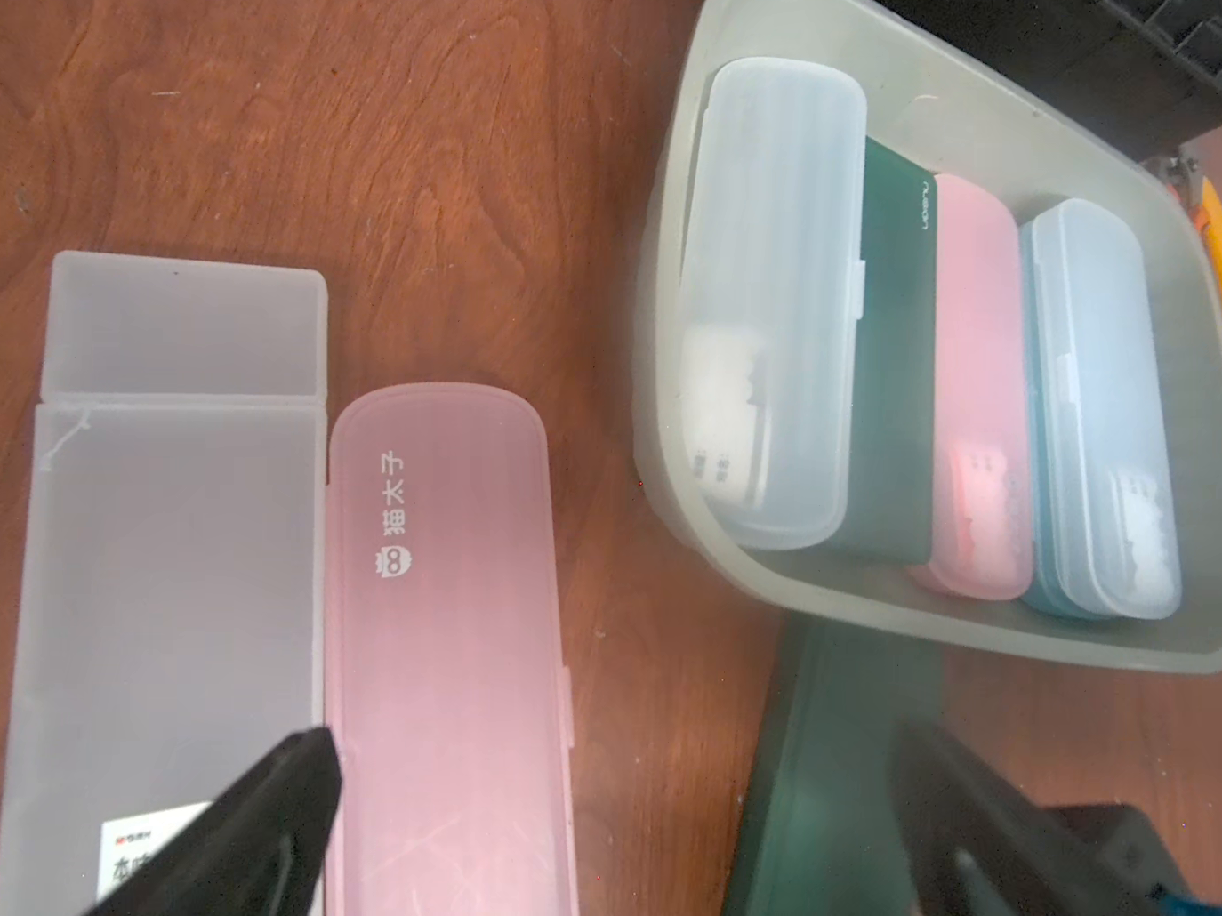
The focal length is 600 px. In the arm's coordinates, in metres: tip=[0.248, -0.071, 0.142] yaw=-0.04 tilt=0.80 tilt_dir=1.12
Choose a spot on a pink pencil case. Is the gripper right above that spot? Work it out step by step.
Pink pencil case: pixel (446, 675)
Going straight down, the gripper lands at: (483, 654)
Error right in the image ~ -0.012 m
Error up in the image ~ -0.004 m
Image right, in the arm's axes = (cos(yaw), sin(yaw)) = (cos(-0.04), sin(-0.04)) = (0.999, -0.040)
Image up, in the arm's axes = (-sin(yaw), cos(yaw)) = (0.040, 0.999)
Move = error right * image right + error up * image up = -0.012 * (0.999, -0.040) + (-0.004) * (0.040, 0.999) = (-0.012, -0.004) m
New position = tip + move = (0.248, -0.071) + (-0.012, -0.004) = (0.236, -0.075) m
Length of the move = sqrt((-0.012)**2 + (-0.004)**2) = 0.013 m
Lined up (within 0.02 m)? 0.013 < 0.02, so yes
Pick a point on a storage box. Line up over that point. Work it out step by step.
Storage box: pixel (949, 112)
Going straight down, the gripper lands at: (483, 654)
Error right in the image ~ 0.227 m
Error up in the image ~ 0.247 m
Image right, in the arm's axes = (cos(yaw), sin(yaw)) = (cos(-0.04), sin(-0.04)) = (0.999, -0.040)
Image up, in the arm's axes = (-sin(yaw), cos(yaw)) = (0.040, 0.999)
Move = error right * image right + error up * image up = 0.227 * (0.999, -0.040) + 0.247 * (0.040, 0.999) = (0.237, 0.238) m
New position = tip + move = (0.248, -0.071) + (0.237, 0.238) = (0.485, 0.167) m
Length of the move = sqrt(0.237**2 + 0.238**2) = 0.336 m
Already lined up (within 0.02 m)? 0.336 >= 0.02, so no
